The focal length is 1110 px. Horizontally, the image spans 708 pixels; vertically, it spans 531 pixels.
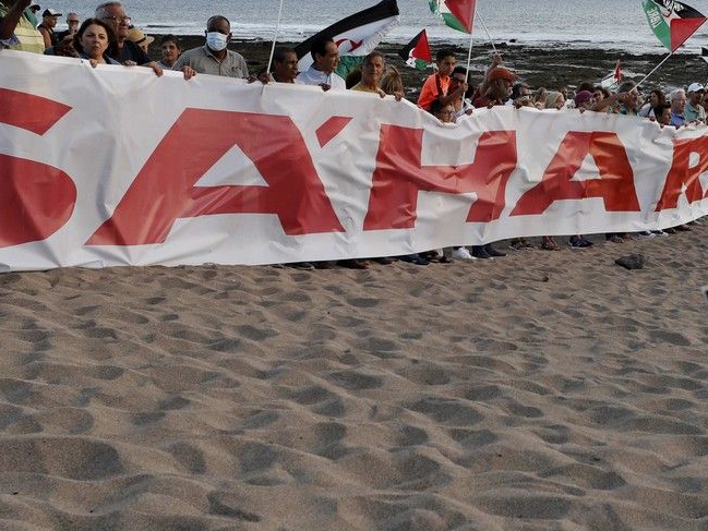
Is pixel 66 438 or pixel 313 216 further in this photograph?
pixel 313 216

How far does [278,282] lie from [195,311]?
4.04 ft

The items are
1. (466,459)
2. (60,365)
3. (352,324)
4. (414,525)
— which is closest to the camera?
(414,525)

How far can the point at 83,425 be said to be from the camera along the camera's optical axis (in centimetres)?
472

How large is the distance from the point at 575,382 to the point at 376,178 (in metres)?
3.97

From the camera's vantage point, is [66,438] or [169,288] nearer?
[66,438]

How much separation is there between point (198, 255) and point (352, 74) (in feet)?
8.93

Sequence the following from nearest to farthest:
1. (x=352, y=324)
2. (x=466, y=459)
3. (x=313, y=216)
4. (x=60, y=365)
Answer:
(x=466, y=459) < (x=60, y=365) < (x=352, y=324) < (x=313, y=216)

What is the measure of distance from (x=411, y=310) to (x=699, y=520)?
3.80 metres

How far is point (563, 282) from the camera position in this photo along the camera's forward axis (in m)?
9.51

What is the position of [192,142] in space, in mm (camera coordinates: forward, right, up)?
(8371, -1173, 908)

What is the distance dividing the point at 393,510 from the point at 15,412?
68.3 inches

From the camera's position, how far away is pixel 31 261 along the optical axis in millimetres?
7573

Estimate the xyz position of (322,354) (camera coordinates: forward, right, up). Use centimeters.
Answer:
(619, -17, -49)

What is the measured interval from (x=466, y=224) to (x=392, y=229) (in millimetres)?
1050

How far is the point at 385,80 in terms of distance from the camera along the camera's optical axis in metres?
9.91

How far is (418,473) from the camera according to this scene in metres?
4.44

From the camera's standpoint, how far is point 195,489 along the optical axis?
4.10m

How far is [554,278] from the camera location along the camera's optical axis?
9700 millimetres

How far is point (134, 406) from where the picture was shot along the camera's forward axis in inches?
199

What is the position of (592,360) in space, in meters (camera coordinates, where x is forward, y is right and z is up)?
(6.60, 1.43, -0.57)

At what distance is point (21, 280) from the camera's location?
24.0 ft

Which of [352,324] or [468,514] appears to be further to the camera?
[352,324]
